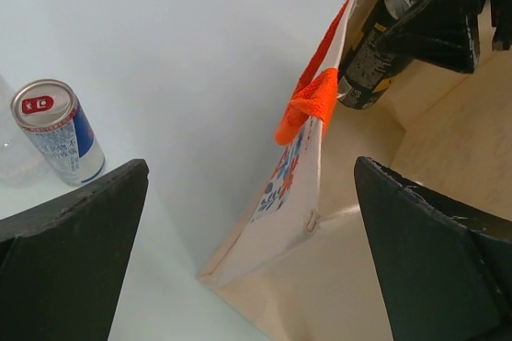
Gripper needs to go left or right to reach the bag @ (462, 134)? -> Right.
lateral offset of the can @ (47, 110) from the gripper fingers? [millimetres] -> Left 176 millimetres.
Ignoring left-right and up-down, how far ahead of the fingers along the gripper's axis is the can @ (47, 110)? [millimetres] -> 123 millimetres.
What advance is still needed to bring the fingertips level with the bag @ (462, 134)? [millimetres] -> 141 millimetres.
